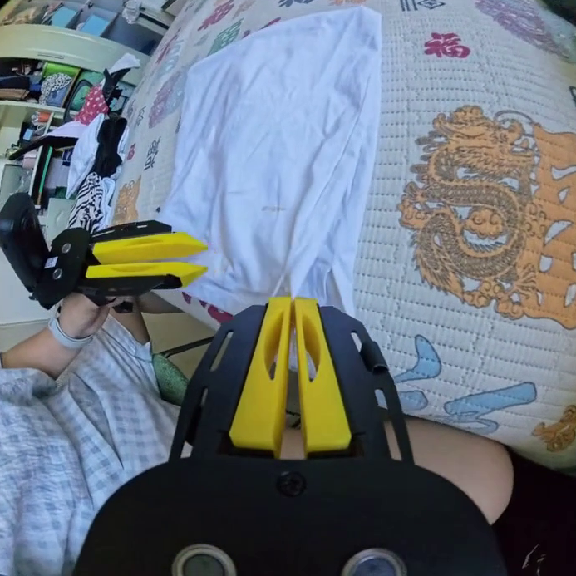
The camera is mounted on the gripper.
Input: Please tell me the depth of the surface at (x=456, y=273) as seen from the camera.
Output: Approx. 13.9 centimetres.
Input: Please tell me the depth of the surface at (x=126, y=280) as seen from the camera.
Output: Approx. 17.3 centimetres.
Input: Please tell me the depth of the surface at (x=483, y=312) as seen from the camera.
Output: Approx. 12.8 centimetres.
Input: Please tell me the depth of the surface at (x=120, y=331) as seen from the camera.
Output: Approx. 39.8 centimetres.
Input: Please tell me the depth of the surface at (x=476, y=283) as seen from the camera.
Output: Approx. 13.1 centimetres.
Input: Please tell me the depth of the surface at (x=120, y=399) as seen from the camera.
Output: Approx. 26.3 centimetres.
